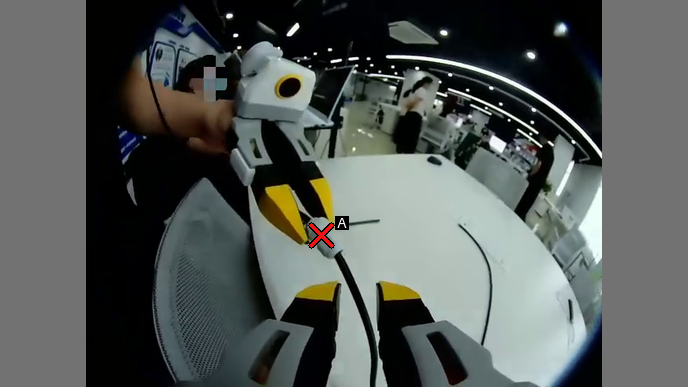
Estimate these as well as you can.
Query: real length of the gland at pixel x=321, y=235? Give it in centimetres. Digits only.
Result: 3.2
